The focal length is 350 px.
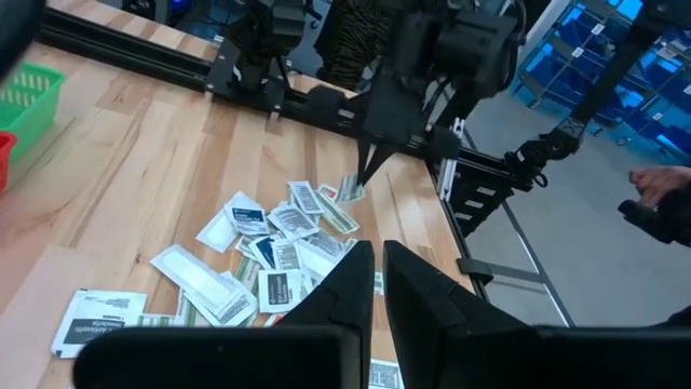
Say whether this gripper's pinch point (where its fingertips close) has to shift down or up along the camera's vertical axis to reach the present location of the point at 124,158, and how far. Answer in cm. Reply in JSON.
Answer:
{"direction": "up", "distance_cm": 6.5}

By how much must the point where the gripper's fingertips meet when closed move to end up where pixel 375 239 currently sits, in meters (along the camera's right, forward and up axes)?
(0.028, 0.375, -0.039)

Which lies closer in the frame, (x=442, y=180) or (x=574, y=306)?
(x=442, y=180)

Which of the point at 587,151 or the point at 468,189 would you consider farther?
the point at 587,151

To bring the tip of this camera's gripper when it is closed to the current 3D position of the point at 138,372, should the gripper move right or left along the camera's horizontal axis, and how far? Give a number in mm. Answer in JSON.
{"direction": "left", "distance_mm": 32}

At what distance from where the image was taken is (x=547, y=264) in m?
2.192

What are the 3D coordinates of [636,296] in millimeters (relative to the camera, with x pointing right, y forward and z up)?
(1966, 2354, -674)

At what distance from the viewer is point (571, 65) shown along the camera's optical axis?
12.700 feet

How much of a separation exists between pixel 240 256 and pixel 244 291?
4.3 centimetres

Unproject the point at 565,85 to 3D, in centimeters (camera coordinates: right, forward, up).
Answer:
(250.3, 398.6, 128.4)

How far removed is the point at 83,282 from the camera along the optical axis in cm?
30.1

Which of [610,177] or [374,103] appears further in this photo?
[610,177]

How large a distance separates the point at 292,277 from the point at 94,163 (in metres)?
0.256

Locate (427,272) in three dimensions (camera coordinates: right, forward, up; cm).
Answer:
(1.8, 8.1, -1.7)

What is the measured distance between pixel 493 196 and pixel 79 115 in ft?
2.452

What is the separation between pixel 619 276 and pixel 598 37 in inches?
105.90

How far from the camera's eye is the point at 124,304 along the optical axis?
30.0 cm

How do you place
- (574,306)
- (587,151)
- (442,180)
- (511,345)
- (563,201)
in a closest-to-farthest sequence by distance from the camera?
1. (511,345)
2. (442,180)
3. (574,306)
4. (563,201)
5. (587,151)

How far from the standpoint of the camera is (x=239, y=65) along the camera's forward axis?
549 mm

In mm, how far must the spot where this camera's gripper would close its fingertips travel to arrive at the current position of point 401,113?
253

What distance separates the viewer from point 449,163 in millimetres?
634

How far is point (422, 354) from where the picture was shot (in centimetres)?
6.9

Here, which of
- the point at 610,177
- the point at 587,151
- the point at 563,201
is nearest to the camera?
the point at 563,201

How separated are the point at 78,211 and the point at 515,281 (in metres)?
2.046

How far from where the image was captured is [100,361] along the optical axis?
3.5 centimetres

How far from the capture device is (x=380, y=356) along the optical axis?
366 millimetres

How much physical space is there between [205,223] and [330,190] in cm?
18.8
